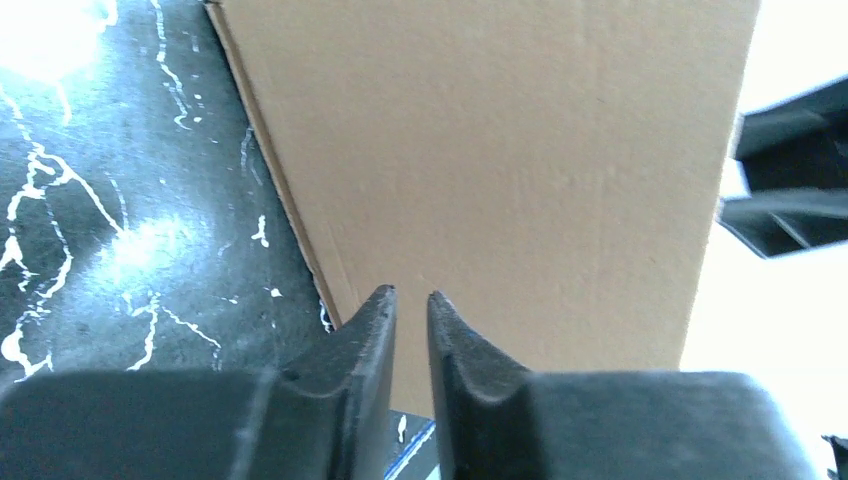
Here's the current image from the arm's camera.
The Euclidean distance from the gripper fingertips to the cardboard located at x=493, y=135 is sixty-six millimetres.
